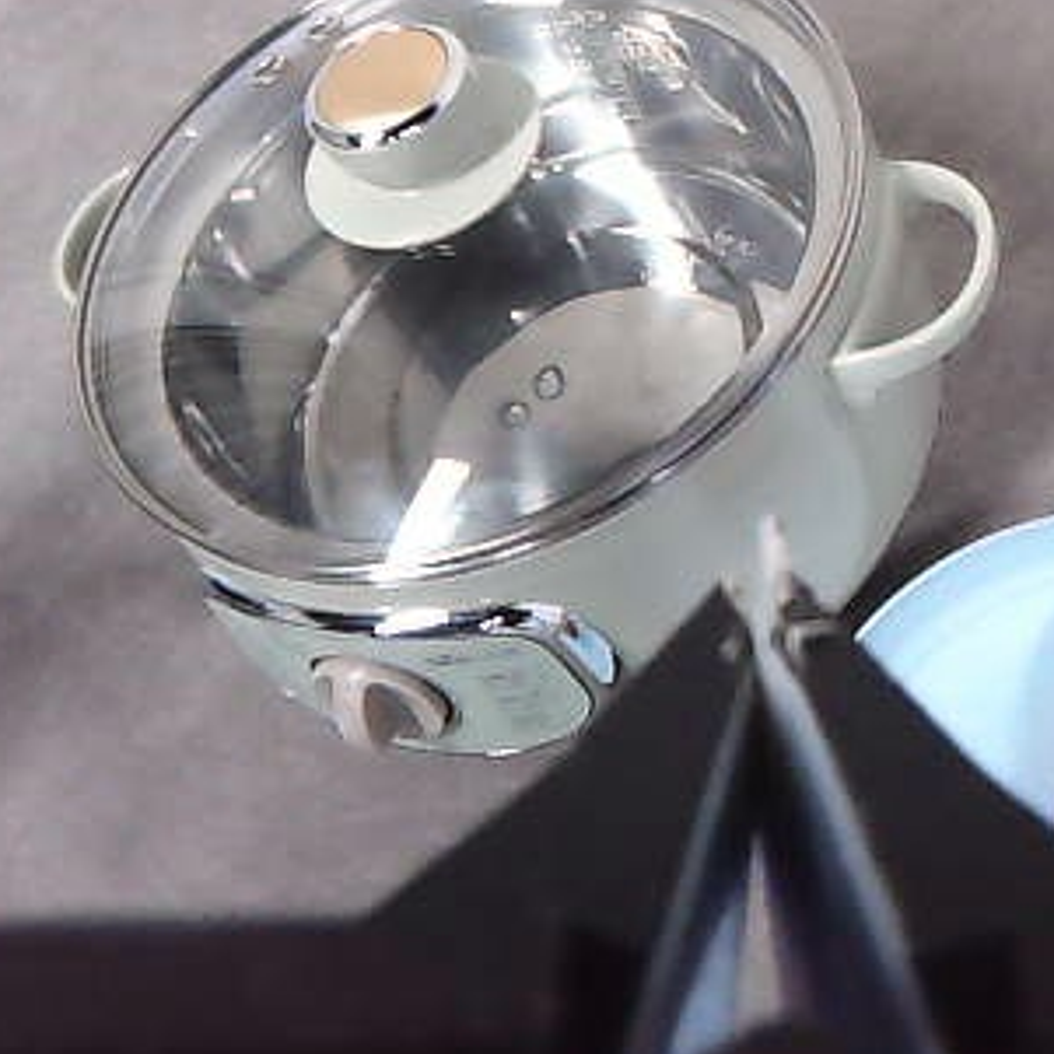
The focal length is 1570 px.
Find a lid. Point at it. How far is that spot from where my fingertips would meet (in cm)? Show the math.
Where the fingertips would meet: pixel (762, 618), depth: about 13.4 cm
Lid: pixel (460, 145), depth: about 42.5 cm
Ahead = object depth - fingertip depth = 42.5 - 13.4 = 29.1 cm
Right of the fingertips: about -8.2 cm
Down from the fingertips: about -7.1 cm
Straight-line distance = sqrt(ahead^2 + right^2 + down^2) = sqrt(29.1^2 + (-8.2)^2 + (-7.1)^2) = 31.1 cm
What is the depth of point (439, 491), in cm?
54.8
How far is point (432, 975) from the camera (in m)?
0.055
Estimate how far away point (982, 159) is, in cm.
60.3
